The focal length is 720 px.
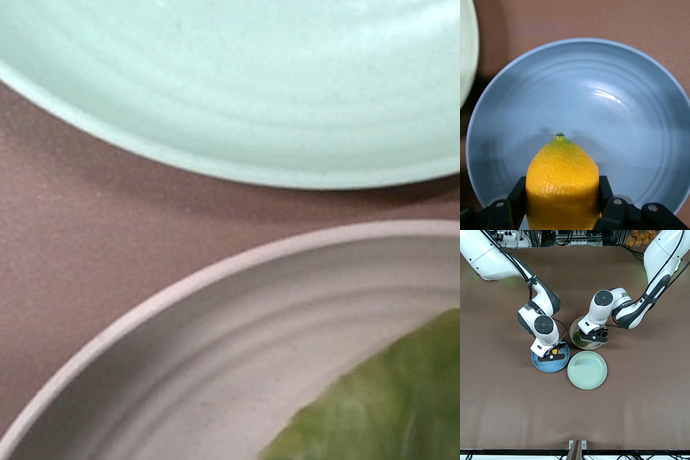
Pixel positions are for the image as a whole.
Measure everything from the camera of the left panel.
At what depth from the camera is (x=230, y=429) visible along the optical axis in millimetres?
159

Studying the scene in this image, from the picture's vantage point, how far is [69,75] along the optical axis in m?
0.147

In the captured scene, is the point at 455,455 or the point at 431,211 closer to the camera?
the point at 455,455

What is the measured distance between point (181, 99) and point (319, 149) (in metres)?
0.029

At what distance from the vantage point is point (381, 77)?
0.151 meters

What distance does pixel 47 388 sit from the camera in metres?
0.141

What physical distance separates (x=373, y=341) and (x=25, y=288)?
0.079m

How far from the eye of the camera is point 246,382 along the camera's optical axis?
15.7 centimetres

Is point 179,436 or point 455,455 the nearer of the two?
point 455,455

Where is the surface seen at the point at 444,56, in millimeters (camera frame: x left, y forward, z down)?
(-45, 150, -37)

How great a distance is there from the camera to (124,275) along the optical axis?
0.553 ft

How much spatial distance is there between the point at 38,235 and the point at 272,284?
0.188ft

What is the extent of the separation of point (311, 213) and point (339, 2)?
4.5 centimetres

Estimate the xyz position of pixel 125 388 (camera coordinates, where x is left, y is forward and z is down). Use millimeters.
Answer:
(21, 152, 33)

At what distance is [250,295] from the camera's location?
147 mm

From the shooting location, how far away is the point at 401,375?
0.141 metres
